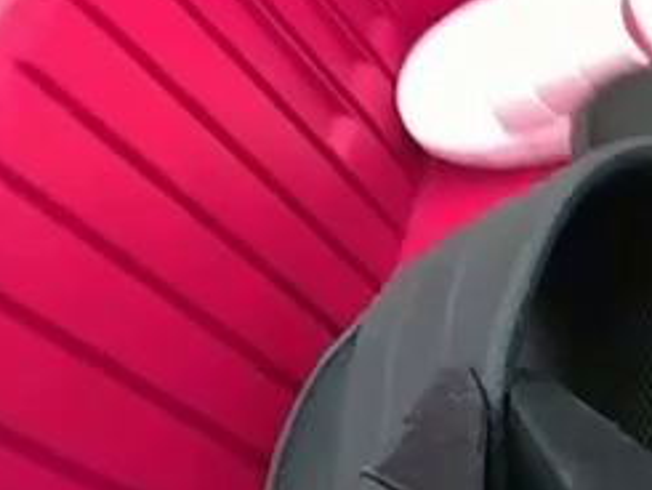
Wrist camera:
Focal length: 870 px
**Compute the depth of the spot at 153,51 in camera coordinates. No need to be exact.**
Close to 30 centimetres.

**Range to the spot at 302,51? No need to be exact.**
Looks like 36 centimetres.

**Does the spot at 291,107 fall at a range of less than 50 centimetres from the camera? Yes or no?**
Yes.

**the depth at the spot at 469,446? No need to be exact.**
About 8 centimetres from the camera.

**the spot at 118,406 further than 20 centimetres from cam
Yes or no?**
Yes.

